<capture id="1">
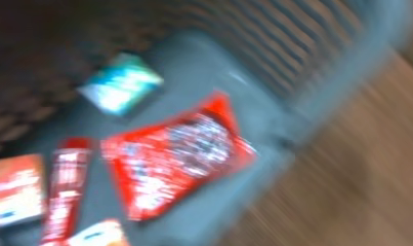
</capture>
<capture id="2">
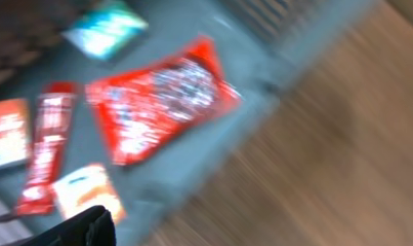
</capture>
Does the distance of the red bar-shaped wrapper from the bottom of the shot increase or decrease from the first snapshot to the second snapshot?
increase
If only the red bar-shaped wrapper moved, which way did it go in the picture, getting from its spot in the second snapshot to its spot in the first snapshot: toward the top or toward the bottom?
toward the bottom
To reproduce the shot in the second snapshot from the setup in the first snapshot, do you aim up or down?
down
